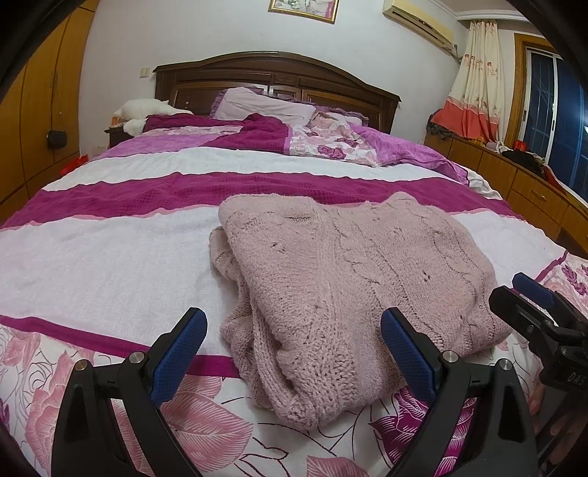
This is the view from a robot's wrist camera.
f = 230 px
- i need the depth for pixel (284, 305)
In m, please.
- 0.091 meters
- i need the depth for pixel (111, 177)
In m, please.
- 0.368 meters
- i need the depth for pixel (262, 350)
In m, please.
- 0.088 meters
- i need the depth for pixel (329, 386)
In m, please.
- 0.069 meters
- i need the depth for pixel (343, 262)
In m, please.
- 0.143 meters
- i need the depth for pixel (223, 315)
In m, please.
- 0.137 meters
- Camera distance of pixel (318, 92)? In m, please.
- 1.457 meters
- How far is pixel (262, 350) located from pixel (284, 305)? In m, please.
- 0.022 meters
